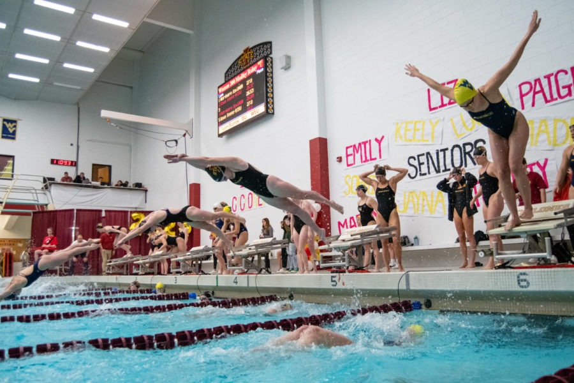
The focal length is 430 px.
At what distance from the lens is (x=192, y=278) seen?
27.3 ft

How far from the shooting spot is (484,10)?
695cm

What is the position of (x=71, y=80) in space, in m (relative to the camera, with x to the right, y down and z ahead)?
(-8.28, -4.26, 16.44)

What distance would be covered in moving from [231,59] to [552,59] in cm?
904

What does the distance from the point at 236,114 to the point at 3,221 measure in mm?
11993

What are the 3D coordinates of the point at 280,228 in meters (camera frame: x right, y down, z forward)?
(-0.15, 0.94, 10.73)

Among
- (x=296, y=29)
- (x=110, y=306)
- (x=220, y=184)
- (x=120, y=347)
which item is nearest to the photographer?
(x=120, y=347)

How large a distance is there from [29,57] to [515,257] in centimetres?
1587

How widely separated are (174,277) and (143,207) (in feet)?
31.0

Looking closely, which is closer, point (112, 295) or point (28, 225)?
point (112, 295)

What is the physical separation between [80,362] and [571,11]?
709cm

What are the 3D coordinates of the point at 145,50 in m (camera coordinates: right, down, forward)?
(-6.44, -6.44, 19.47)

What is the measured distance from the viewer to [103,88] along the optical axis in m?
19.7

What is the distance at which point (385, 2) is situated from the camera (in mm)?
8625

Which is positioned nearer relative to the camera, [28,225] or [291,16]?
[291,16]

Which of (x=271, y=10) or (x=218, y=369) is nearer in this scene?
(x=218, y=369)

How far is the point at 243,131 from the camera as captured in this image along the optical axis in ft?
40.7

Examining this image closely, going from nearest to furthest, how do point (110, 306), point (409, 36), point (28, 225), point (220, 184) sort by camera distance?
point (110, 306)
point (409, 36)
point (220, 184)
point (28, 225)

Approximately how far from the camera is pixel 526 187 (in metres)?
3.62

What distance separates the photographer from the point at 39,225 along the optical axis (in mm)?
15805

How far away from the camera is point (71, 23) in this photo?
41.0 ft

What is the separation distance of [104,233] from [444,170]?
37.7ft

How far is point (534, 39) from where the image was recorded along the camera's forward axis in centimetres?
629
